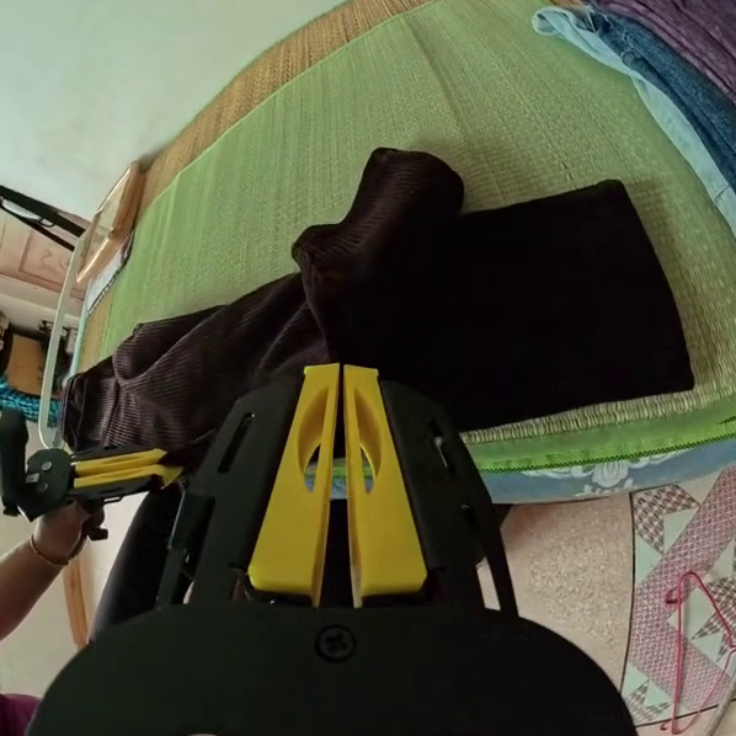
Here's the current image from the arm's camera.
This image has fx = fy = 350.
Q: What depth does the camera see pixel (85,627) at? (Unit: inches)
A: About 86.0 in.
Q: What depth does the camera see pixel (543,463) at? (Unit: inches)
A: About 12.8 in.
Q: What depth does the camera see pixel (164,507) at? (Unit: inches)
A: About 22.9 in.
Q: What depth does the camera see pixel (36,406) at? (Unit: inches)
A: About 85.9 in.
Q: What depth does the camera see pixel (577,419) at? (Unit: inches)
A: About 12.1 in.
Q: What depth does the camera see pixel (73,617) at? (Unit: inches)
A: About 84.6 in.
